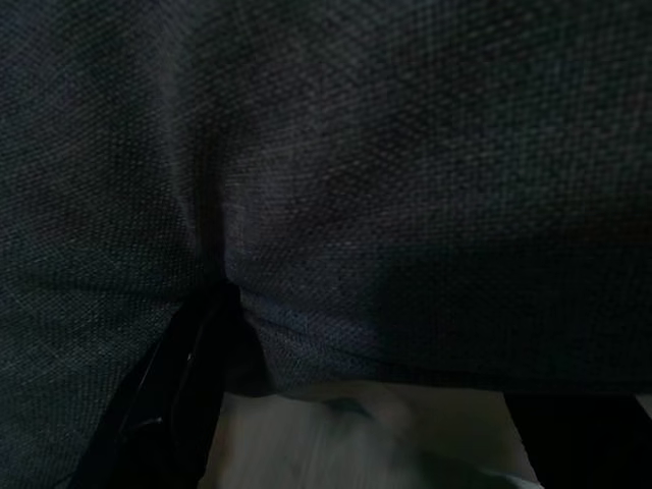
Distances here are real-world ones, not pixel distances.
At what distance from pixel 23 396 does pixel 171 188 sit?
68mm

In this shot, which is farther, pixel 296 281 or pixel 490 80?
pixel 296 281

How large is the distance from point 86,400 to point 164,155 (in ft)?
0.214

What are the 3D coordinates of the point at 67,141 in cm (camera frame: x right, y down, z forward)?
(-4.2, -1.6, 6.7)

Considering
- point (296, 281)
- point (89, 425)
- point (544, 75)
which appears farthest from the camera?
point (89, 425)

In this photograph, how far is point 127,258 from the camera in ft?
0.265

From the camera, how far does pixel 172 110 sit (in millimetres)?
61

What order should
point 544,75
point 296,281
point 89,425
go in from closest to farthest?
point 544,75 → point 296,281 → point 89,425

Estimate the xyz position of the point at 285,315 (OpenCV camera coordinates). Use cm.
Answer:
(-0.8, 1.6, 8.3)

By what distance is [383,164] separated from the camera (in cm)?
5.5

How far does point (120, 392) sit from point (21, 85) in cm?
5.2

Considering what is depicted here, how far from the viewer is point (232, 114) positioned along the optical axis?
2.34 inches

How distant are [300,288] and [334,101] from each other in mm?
33

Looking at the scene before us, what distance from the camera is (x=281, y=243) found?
0.067 m

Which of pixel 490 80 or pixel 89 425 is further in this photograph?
pixel 89 425

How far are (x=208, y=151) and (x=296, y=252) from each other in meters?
0.021

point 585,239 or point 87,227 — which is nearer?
point 585,239

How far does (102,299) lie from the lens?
0.088m

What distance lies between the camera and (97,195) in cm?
7.2

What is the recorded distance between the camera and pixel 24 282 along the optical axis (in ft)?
0.279

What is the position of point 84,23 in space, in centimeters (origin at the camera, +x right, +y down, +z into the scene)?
(-3.4, -3.0, 5.9)

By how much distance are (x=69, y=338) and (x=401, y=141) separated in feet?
0.273

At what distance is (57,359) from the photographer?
92 millimetres
